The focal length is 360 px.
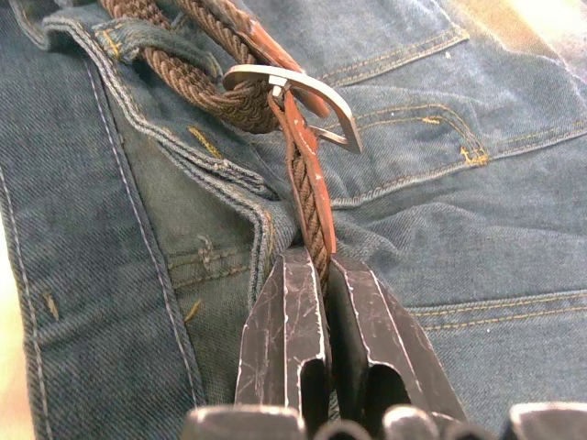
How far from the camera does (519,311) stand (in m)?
0.16

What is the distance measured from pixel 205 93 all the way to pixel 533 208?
0.18 m

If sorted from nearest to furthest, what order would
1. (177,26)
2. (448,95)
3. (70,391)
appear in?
(70,391) < (177,26) < (448,95)

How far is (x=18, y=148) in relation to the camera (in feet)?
0.40

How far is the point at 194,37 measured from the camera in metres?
0.14

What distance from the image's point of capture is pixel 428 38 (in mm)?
224

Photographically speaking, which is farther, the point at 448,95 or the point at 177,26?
the point at 448,95

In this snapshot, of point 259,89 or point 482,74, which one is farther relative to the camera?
point 482,74

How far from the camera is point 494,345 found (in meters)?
0.14

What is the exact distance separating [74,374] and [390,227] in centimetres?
11.6

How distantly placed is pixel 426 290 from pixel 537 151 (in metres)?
0.13

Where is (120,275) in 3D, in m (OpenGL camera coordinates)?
(-0.052, -0.018, -0.108)

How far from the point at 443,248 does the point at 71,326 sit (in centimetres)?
13.8

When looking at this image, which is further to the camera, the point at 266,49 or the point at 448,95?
the point at 448,95

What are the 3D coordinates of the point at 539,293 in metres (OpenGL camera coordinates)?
(0.116, -0.036, -0.168)

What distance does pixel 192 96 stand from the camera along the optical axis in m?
0.12

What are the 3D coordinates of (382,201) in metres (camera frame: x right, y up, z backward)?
(0.039, 0.007, -0.157)

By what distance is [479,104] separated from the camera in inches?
8.24

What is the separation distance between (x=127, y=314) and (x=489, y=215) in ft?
0.55

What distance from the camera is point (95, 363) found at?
9.5 centimetres

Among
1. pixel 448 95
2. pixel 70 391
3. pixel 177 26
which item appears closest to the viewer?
pixel 70 391

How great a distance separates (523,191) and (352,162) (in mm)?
103

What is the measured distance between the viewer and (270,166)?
136 millimetres
